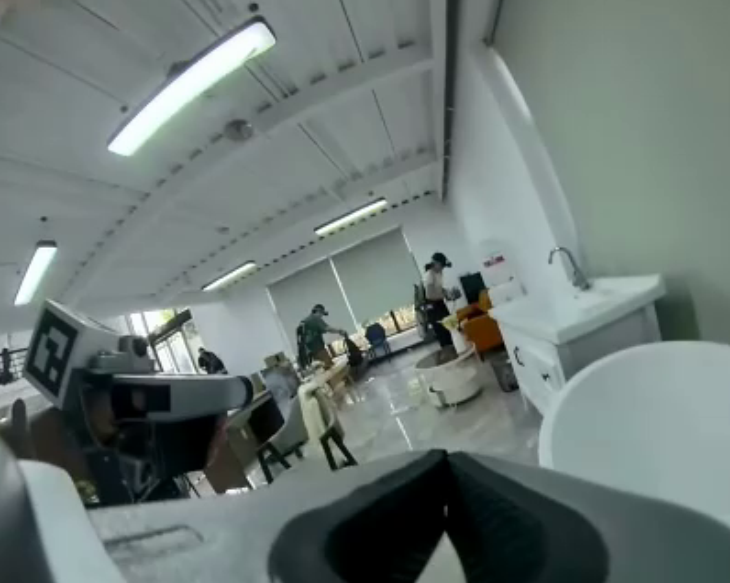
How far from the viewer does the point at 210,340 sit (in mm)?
5413

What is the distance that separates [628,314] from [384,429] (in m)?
2.367

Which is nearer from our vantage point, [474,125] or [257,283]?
[474,125]

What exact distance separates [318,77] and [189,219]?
2.285 meters

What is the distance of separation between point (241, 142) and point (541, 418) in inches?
124.56

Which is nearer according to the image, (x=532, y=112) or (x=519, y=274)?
(x=532, y=112)

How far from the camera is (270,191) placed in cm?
354.1

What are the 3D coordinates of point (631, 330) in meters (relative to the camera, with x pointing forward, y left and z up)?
(0.739, -1.002, -0.139)

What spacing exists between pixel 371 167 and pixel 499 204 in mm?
2152

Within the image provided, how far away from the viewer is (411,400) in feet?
9.834

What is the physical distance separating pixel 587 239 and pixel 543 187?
444 millimetres

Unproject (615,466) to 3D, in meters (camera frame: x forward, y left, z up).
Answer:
(0.484, -0.677, -0.501)

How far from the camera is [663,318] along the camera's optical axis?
816 millimetres

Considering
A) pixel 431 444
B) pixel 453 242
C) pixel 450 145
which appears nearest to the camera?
pixel 431 444

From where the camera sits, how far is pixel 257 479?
7.560 ft

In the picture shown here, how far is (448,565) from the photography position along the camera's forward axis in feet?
2.766

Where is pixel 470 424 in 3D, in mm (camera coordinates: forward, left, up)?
(1959, -807, -1075)

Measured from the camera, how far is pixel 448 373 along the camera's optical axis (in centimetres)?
242.2

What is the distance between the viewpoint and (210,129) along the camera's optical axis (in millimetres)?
2091

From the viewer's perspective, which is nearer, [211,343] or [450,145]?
[450,145]

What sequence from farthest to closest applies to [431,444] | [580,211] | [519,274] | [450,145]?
[450,145] > [519,274] > [431,444] > [580,211]

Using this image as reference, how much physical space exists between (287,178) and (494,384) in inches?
131.85

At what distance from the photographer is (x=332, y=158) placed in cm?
331.8
